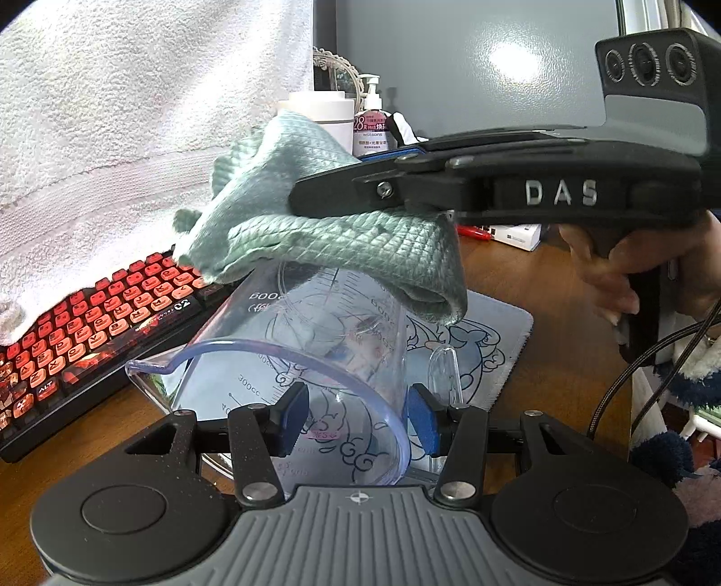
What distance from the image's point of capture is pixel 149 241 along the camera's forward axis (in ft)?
0.943

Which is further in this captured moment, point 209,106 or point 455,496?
point 209,106

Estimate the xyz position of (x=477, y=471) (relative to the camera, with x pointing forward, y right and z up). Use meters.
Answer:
(0.064, 0.025, -0.035)

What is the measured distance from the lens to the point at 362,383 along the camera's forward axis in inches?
4.37

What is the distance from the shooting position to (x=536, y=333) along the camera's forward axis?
22.6cm

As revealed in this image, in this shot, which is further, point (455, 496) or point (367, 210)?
point (367, 210)

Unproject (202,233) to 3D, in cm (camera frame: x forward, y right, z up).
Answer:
(12.0, -6.3, 3.1)

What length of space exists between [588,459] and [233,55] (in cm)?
43.9

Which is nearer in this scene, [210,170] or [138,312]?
[138,312]

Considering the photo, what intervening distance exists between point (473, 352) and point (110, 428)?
233 mm

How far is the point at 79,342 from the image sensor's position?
0.173 m

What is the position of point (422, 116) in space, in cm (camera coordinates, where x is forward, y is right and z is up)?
(47.4, 9.7, 31.6)

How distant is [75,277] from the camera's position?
0.221 m

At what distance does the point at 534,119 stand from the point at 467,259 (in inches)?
10.86

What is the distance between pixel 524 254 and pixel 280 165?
30.5 cm

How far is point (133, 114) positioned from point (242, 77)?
0.142 m

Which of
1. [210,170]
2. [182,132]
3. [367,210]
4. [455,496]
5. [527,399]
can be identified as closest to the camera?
[455,496]

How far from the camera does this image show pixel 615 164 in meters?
0.066

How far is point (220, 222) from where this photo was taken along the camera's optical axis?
0.120 metres

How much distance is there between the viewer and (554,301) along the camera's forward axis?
0.262 meters

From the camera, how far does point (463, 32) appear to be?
36.4 centimetres

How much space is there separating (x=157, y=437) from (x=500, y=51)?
0.570 metres

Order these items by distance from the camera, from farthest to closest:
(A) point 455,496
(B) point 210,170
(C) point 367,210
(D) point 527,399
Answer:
1. (B) point 210,170
2. (D) point 527,399
3. (C) point 367,210
4. (A) point 455,496
